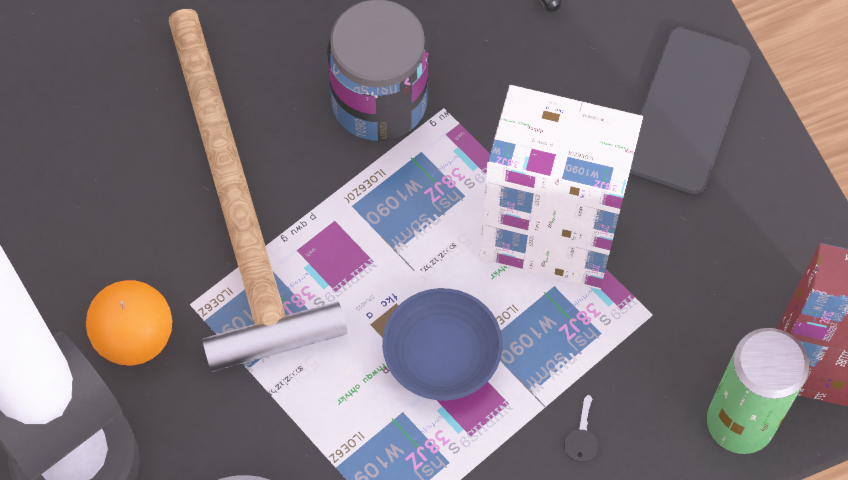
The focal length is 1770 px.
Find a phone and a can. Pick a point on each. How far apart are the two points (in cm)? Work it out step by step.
Phone: pixel (688, 110), depth ≈ 147.2 cm
Can: pixel (757, 390), depth ≈ 123.7 cm
Gap in the image plane ≈ 21.3 cm
Depth gap = 147.2 - 123.7 = 23.5 cm
Total distance = √(gap in the image plane² + depth gap²) = √(21.3² + 23.5²) = 31.7 cm
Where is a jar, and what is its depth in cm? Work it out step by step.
Pixel: (378, 70)
Opposite edges: (329, 70), (427, 70)
Apparent size = 427 - 329 = 98 px
Real size ≈ 7.8 cm
Depth = focal length × real size / apparent size = 1770 × 7.8 / 98 = 140.9 cm
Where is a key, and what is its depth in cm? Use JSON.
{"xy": [582, 438], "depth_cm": 135.5}
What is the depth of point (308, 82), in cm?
149.0
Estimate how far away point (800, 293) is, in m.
1.27
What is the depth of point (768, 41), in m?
2.27
